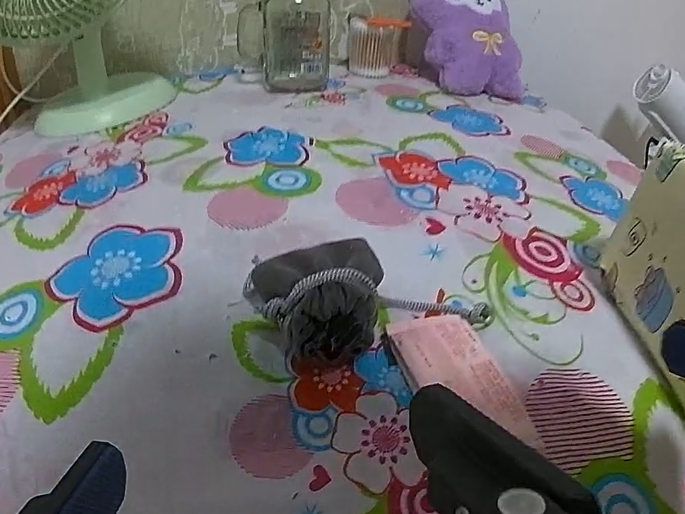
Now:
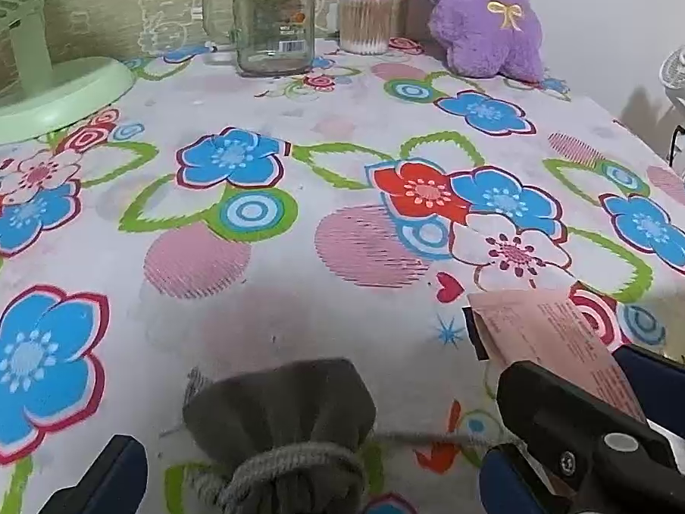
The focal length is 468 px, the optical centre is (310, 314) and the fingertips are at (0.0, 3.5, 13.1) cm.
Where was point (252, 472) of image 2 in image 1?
[304, 284]
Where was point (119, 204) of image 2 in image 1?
[180, 175]
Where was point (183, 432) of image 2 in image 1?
[245, 303]
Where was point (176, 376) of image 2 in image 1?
[237, 274]
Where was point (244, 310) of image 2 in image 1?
[286, 237]
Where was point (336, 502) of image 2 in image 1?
[361, 302]
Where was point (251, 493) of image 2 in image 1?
[304, 297]
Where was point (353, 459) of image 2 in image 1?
[370, 281]
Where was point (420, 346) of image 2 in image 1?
[414, 257]
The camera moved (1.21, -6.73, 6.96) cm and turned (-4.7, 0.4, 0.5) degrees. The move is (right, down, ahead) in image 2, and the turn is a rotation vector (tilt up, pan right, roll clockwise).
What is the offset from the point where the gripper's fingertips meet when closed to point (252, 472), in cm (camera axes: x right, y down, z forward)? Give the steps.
In image 1: (304, 284)
Lens distortion: small
Without the rotation = (304, 284) rotated by (4.7, -0.4, -0.5) degrees = (300, 245)
Shift in y = 245 − 472 = -227 px
Pixels from centre = 245 − 314 = -69 px
Depth = (focal length × move down − pixels from centre × move ahead) / shift = (468 × (-6.73) − (-69) × 6.96) / (-227) = (-3149.64 − (-480.24)) / (-227) = -2669.4 / (-227) = 11.8 cm
Right of the camera ≈ -1.5 cm
Down from the camera ≈ 4.2 cm
Offset = (right, down, depth) − fingertips = (-1.5, 4.2, 11.8) − (0.0, 3.5, 13.1) = (-1.5, 0.7, -1.3) cm
Between the fingers? yes
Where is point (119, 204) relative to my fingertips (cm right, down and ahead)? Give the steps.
In image 1: (180, 175)
Lens distortion: noticeable, but triangulation still works here
Without the rotation = (180, 175) rotated by (4.7, -0.4, -0.5) degrees = (171, 133)
Shift in y = 133 − 204 = -71 px
Pixels from centre = 133 − 314 = -181 px
Depth = (focal length × move down − pixels from centre × move ahead) / shift = (468 × (-6.73) − (-181) × 6.96) / (-71) = (-3149.64 − (-1259.76)) / (-71) = -1889.88 / (-71) = 26.6 cm
Right of the camera ≈ -11.8 cm
Down from the camera ≈ -6.8 cm
Offset = (right, down, depth) − fingertips = (-11.8, -6.8, 26.6) − (0.0, 3.5, 13.1) = (-11.8, -10.3, 13.5) cm
Between the fingers? no
